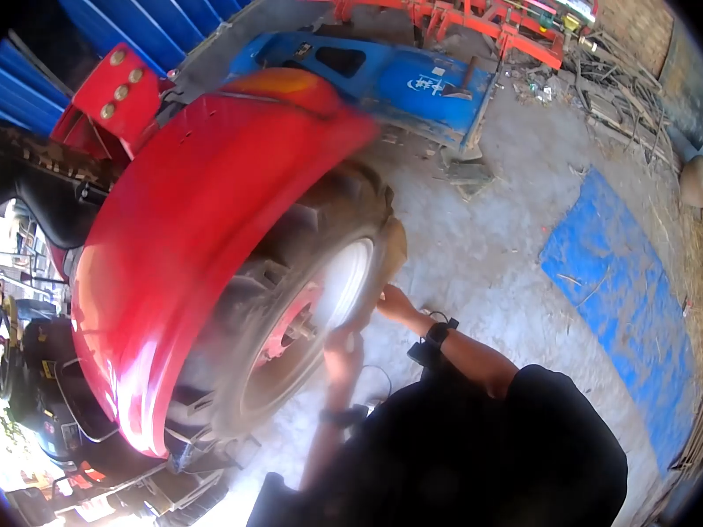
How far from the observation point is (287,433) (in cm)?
144.8

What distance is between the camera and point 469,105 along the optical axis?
1027mm

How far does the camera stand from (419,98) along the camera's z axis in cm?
112.7

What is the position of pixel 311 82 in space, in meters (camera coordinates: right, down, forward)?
(-0.073, -0.339, 0.420)

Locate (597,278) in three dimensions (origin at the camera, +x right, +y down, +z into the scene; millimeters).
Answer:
(1720, 100, 1302)

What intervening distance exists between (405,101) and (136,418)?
1.516 m

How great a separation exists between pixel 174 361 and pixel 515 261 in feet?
5.439

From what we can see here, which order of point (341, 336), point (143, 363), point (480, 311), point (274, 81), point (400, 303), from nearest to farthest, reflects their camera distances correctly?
1. point (143, 363)
2. point (274, 81)
3. point (341, 336)
4. point (400, 303)
5. point (480, 311)

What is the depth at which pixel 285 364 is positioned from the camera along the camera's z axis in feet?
3.629

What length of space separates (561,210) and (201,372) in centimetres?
207.1

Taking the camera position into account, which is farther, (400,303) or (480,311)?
(480,311)

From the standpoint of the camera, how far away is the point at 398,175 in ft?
5.453

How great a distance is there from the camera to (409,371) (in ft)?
4.751

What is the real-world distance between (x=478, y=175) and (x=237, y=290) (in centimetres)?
150.5

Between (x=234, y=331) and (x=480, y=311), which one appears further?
(x=480, y=311)

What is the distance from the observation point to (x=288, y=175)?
360 mm

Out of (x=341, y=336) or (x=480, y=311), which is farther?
(x=480, y=311)

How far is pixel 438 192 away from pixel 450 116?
1.838 ft

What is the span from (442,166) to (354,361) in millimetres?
1473

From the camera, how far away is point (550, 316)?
4.360 feet

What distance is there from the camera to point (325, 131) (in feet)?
1.377

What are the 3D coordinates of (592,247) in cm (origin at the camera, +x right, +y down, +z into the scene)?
(169.4, -11.6, 132.6)

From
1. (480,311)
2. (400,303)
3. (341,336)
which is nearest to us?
(341,336)
